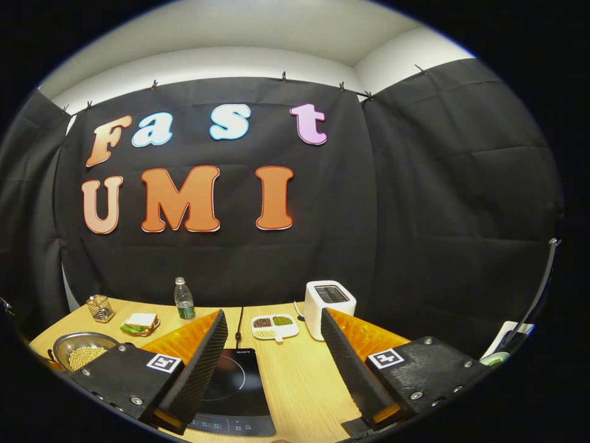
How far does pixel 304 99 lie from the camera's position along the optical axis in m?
0.94

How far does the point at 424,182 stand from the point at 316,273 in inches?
29.38

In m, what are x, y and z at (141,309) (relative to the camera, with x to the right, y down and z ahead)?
(-0.678, 0.456, 0.598)

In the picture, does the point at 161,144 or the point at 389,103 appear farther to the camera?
the point at 389,103

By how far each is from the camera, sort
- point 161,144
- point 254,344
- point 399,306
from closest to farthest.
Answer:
point 254,344
point 161,144
point 399,306

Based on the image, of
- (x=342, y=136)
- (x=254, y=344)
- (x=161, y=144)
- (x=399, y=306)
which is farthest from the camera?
(x=342, y=136)

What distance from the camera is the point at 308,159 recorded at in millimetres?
930

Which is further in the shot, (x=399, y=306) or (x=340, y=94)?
(x=340, y=94)

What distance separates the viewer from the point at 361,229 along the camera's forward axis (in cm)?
101.0

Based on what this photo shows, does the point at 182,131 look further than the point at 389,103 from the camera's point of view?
No

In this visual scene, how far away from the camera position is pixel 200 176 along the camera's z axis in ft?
2.57

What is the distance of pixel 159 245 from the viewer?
2.435 feet

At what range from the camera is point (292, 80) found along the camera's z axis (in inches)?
36.06

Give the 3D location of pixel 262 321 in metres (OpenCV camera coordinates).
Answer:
(-0.110, 0.419, 0.639)

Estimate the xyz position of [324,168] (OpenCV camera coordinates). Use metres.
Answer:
(0.151, -0.296, 0.952)

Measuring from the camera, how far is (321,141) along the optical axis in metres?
0.95

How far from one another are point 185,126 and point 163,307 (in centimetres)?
98.8

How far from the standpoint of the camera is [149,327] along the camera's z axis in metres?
0.44

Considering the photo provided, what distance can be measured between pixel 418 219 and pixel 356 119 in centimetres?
74.8

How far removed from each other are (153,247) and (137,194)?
11.61 inches

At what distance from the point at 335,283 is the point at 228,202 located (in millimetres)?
578

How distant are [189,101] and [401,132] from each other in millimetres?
1142

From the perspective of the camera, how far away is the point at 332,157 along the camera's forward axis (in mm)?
966
